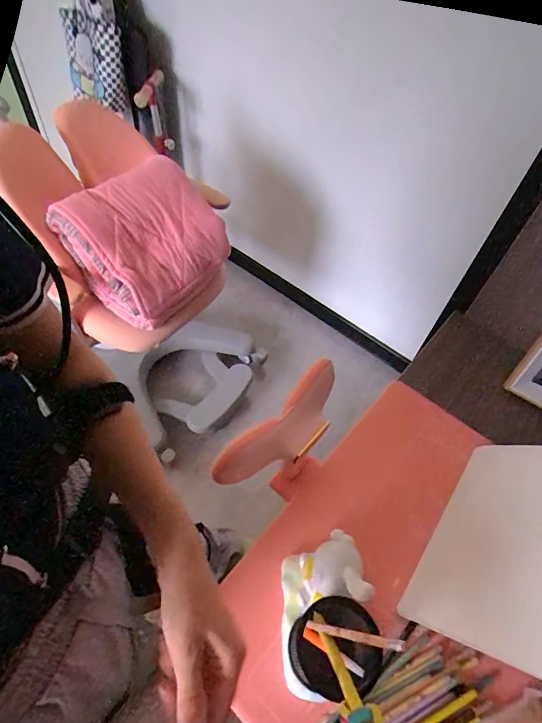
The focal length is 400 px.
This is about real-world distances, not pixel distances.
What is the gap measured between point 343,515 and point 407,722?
23.6cm

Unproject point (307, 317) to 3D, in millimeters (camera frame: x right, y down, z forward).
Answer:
(165, -195, 1776)

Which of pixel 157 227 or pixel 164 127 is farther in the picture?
pixel 164 127

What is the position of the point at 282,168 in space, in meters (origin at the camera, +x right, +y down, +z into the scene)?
(0.036, -0.631, 1.297)

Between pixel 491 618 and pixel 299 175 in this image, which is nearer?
pixel 491 618

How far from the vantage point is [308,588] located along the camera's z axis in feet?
1.389

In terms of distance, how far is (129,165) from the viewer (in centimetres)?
99.6

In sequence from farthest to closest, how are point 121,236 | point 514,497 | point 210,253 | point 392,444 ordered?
point 210,253, point 121,236, point 392,444, point 514,497

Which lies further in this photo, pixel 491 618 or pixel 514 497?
pixel 514 497

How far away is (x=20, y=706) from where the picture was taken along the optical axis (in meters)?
0.291

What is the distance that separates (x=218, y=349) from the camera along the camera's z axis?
153.1 cm

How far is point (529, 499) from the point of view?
468mm

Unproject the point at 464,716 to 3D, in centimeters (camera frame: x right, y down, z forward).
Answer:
(19.1, 35.0, 39.2)

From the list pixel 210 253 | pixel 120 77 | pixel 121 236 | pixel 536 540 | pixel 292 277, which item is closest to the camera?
pixel 536 540

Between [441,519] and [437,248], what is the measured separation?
766 millimetres

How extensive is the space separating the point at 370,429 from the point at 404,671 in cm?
31.6

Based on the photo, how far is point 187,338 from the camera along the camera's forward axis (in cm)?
154.4

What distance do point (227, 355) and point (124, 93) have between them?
0.979 meters

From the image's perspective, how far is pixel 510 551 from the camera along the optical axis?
0.434 meters

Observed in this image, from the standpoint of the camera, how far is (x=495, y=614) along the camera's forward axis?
1.276ft

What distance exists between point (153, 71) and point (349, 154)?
854 mm

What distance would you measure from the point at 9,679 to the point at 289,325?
5.263 feet

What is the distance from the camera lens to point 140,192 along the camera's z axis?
939 millimetres
